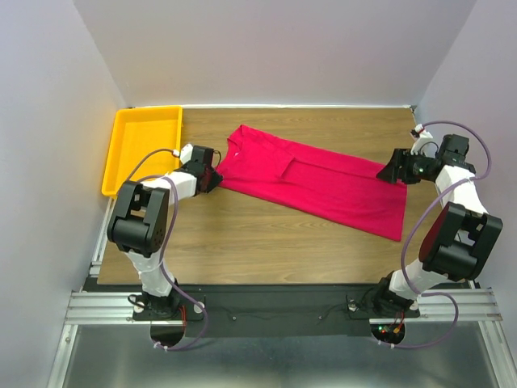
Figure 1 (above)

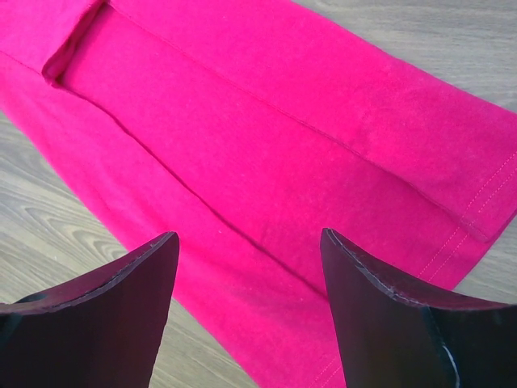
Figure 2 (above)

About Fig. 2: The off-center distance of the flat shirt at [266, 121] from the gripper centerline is 1.1 cm to the right.
